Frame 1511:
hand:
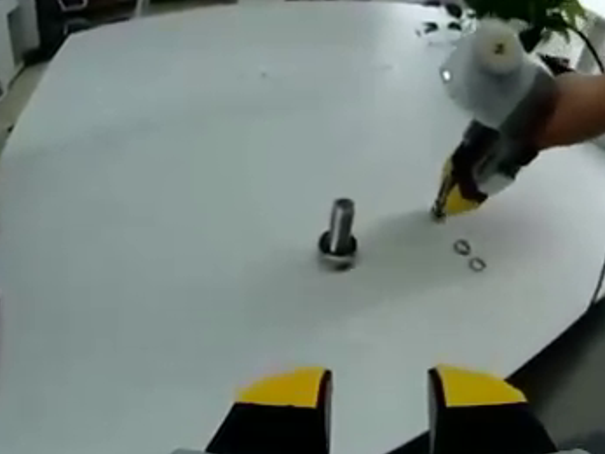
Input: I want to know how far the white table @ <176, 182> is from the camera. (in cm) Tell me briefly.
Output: 41.6 cm.
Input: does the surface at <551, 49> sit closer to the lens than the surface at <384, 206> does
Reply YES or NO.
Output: NO
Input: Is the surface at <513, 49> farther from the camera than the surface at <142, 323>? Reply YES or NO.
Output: NO
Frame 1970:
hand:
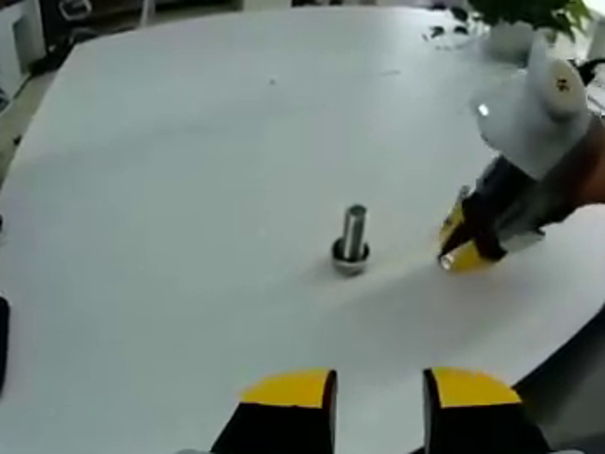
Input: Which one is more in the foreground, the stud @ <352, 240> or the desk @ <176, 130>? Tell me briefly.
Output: The stud sits closer.
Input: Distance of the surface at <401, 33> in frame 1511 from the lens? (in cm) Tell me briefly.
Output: I'd estimate 87.9 cm.
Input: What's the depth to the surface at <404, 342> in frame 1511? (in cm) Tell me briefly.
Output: Depth: 28.7 cm.
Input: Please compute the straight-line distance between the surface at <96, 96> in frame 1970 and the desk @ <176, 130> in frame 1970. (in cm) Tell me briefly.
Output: Approximately 26.3 cm.
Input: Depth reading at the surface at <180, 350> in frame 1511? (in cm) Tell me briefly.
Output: About 27.8 cm.
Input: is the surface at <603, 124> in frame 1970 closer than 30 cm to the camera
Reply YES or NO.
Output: YES
